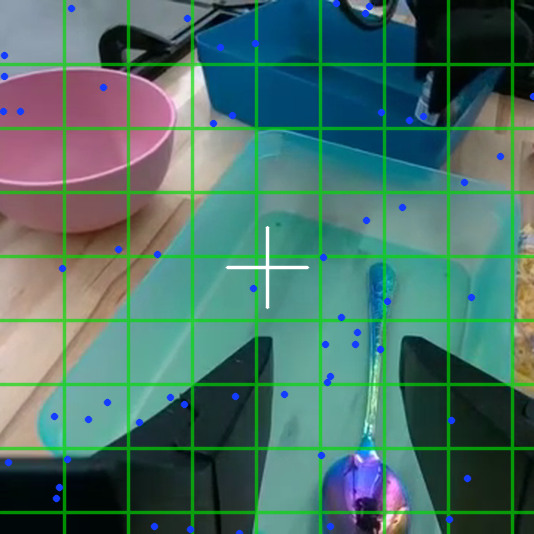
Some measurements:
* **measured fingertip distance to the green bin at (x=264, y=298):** 21.8 cm
